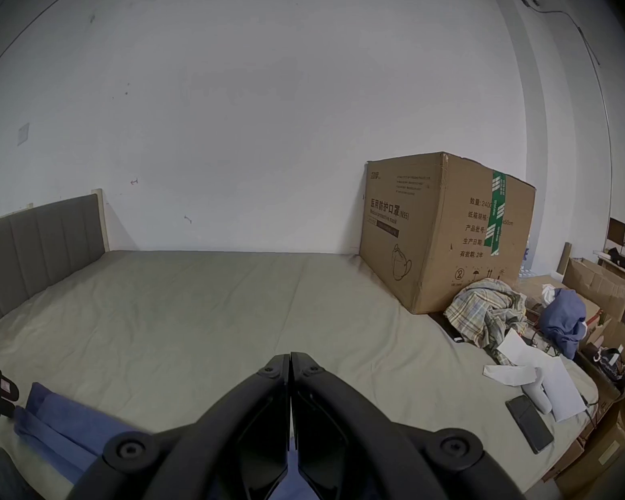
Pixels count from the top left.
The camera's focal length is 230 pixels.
how far is the surface at (245, 89) from the surface at (298, 159) in real life
=> 44.6 cm.
For this image, determine the depth of the surface at (334, 70).
=> 91.2 cm.
depth of the surface at (298, 159)
=> 104.9 cm.
i need the depth for the surface at (176, 175)
=> 98.8 cm.
Work out how far the surface at (127, 185) is from the camera's viewpoint.
=> 95.2 cm.
Could you check if the surface at (167, 86) is closer to the camera than 40 cm? Reply YES or NO.
=> NO.
As seen in the photo, which lies farther from the camera: the surface at (245, 89) or the surface at (407, 341)?
=> The surface at (245, 89).
